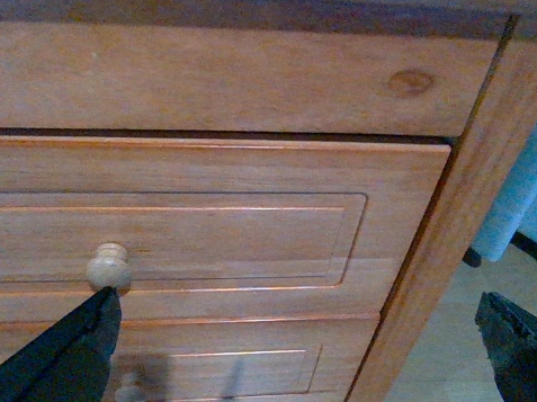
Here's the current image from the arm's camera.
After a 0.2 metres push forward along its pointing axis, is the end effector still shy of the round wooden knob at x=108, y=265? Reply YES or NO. NO.
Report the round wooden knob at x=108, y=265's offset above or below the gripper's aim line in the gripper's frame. Move 8.3 centimetres down.
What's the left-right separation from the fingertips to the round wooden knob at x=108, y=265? 9.3 centimetres left, approximately.
